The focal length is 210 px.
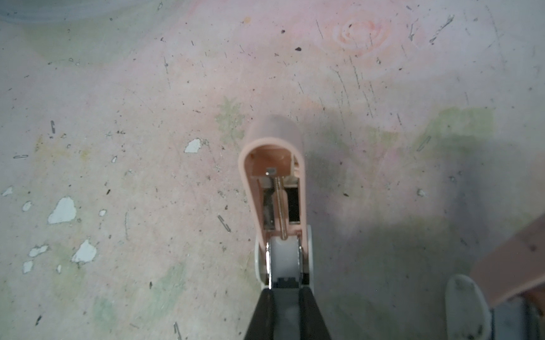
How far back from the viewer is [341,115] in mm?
139

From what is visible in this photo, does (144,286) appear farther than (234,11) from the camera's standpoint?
No

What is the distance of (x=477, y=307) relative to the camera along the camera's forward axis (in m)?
0.083

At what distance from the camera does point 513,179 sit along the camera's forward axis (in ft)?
0.364

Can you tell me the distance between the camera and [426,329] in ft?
0.326

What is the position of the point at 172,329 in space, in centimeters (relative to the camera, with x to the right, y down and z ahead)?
(-5.6, 8.5, 12.1)

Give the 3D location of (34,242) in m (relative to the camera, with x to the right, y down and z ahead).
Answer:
(-0.162, 0.046, 0.152)

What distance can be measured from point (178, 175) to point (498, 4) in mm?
246

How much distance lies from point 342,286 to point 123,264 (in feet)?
0.439

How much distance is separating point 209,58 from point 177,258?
138 mm

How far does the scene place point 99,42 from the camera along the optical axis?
0.648 ft

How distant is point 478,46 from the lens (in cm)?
13.6

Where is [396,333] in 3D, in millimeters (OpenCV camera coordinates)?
(63, 77, 101)

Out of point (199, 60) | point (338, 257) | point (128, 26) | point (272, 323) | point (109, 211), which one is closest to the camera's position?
point (272, 323)

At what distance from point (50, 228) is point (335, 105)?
21.0 centimetres

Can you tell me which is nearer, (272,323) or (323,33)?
(272,323)

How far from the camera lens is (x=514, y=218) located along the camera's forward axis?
0.106 meters

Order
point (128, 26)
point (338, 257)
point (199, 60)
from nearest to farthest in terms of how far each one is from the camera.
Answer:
point (338, 257) < point (199, 60) < point (128, 26)

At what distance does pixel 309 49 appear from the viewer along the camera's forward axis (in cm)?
15.8

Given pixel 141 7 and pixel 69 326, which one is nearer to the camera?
pixel 69 326

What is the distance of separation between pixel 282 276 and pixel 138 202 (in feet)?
0.363

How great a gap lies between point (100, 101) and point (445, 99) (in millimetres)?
250

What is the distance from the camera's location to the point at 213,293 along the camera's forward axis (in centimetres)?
12.2
